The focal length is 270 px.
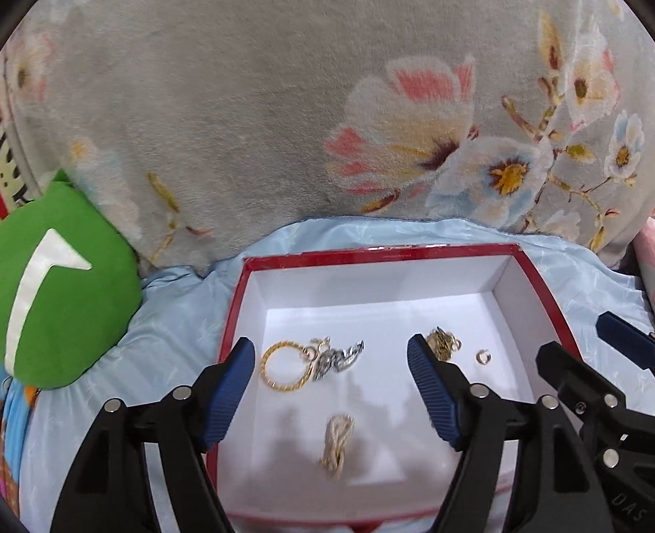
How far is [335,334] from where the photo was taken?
30.1cm

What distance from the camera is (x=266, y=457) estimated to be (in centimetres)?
20.3

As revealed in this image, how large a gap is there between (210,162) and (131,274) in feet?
0.756

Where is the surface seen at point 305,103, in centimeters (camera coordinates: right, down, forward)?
(-2.2, -16.4, 23.1)

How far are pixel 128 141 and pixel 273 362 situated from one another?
317 millimetres

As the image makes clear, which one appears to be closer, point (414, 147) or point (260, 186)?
point (414, 147)

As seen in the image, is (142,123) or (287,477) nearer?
(287,477)

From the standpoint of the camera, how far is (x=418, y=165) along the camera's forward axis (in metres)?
0.294

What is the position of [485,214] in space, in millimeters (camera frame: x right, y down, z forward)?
(243, -81, 351)

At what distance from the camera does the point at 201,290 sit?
0.346 meters

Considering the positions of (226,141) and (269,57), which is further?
(226,141)

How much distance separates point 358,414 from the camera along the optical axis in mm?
232

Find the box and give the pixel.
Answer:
(415, 249)

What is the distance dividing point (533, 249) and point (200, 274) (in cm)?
55.4

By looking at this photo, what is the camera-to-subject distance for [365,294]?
315 mm

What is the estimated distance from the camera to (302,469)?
19.3cm

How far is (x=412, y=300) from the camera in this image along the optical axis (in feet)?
1.068

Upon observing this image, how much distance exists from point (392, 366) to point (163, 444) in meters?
0.251
